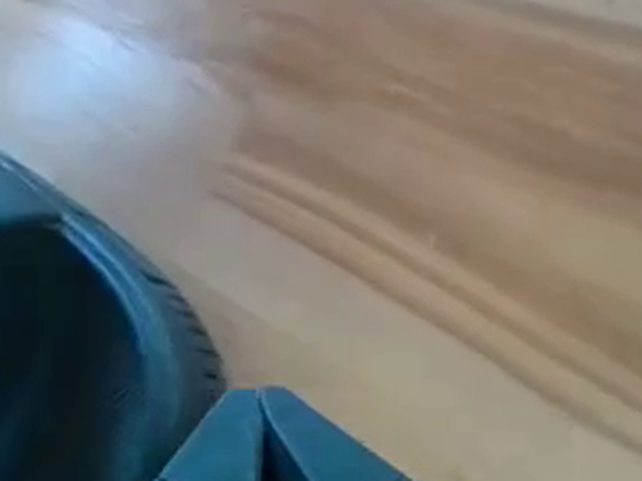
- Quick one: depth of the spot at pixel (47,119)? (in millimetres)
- Around 191 millimetres.
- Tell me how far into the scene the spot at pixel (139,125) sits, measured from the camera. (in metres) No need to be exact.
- Around 0.18 metres.
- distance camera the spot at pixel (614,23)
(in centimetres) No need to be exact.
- Around 14 centimetres.
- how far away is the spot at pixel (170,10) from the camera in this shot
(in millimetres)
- Around 182 millimetres.
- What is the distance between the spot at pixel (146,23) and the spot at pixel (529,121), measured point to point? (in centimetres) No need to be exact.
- Around 10 centimetres.
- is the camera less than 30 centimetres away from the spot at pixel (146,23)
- Yes.
